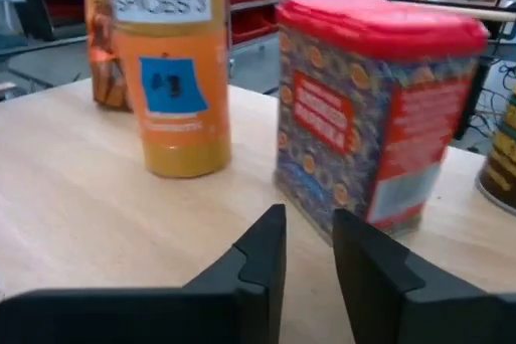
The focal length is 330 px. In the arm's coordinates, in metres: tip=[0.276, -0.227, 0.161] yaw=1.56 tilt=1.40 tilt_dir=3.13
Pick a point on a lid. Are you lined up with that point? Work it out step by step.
Lid: pixel (386, 30)
Spot straight below the gripper: (309, 264)
Offset right in the image ≈ 0.018 m
Offset up in the image ≈ 0.005 m
Image right, in the arm's axes = (cos(yaw), sin(yaw)) = (cos(1.56), sin(1.56)) = (0.011, 1.000)
Image up, in the arm's axes = (-sin(yaw), cos(yaw)) = (-1.000, 0.011)
Move = offset right × image right + offset up × image up = 0.018 × (0.011, 1.000) + 0.005 × (-1.000, 0.011) = (-0.005, 0.018) m
Goal = tip + move = (0.276, -0.227) + (-0.005, 0.018) = (0.271, -0.209) m
Length of the move = √((-0.005)² + 0.018²) = 0.019 m
Lined up (within 0.02 m)? 0.019 < 0.02, so yes
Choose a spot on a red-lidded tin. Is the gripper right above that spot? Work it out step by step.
Red-lidded tin: pixel (380, 55)
Spot straight below the gripper: (309, 264)
Offset right in the image ≈ 0.017 m
Offset up in the image ≈ 0.003 m
Image right, in the arm's axes = (cos(yaw), sin(yaw)) = (cos(1.56), sin(1.56)) = (0.011, 1.000)
Image up, in the arm's axes = (-sin(yaw), cos(yaw)) = (-1.000, 0.011)
Move = offset right × image right + offset up × image up = 0.017 × (0.011, 1.000) + 0.003 × (-1.000, 0.011) = (-0.003, 0.017) m
Goal = tip + move = (0.276, -0.227) + (-0.003, 0.017) = (0.273, -0.210) m
Length of the move = √((-0.003)² + 0.017²) = 0.017 m
Lined up (within 0.02 m)? 0.017 < 0.02, so yes
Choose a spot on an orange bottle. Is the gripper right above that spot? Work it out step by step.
Orange bottle: pixel (170, 31)
Spot straight below the gripper: (309, 264)
Offset right in the image ≈ -0.052 m
Offset up in the image ≈ 0.048 m
Image right, in the arm's axes = (cos(yaw), sin(yaw)) = (cos(1.56), sin(1.56)) = (0.011, 1.000)
Image up, in the arm's axes = (-sin(yaw), cos(yaw)) = (-1.000, 0.011)
Move = offset right × image right + offset up × image up = -0.052 × (0.011, 1.000) + 0.048 × (-1.000, 0.011) = (-0.049, -0.051) m
Goal = tip + move = (0.276, -0.227) + (-0.049, -0.051) = (0.227, -0.278) m
Length of the move = √((-0.049)² + (-0.051)²) = 0.071 m
Lined up (within 0.02 m)? 0.071 ≥ 0.02, so no
